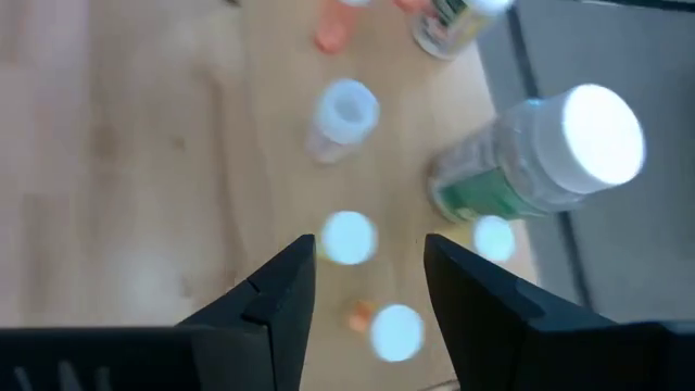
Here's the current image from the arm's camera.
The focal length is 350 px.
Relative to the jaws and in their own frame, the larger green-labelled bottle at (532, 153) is 3 inches to the right, 1 inch up and 3 inches forward.
